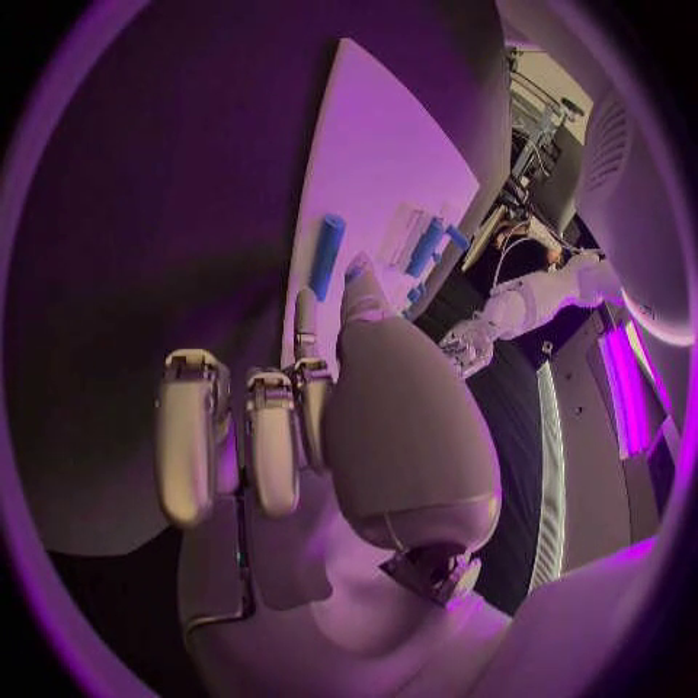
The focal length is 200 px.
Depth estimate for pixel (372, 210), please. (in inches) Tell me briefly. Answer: In this image, the depth of pixel (372, 210) is roughly 5.4 in.
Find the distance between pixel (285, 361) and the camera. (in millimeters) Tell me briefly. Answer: The distance between the lens and pixel (285, 361) is 196 mm.
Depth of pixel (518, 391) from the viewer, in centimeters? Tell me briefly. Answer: From where the picture was taken, pixel (518, 391) is about 156.8 cm away.
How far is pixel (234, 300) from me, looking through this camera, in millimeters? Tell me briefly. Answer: From the viewpoint of this photo, pixel (234, 300) is 104 mm away.
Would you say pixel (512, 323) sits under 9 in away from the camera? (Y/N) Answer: N
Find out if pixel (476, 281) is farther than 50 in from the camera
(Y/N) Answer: Y
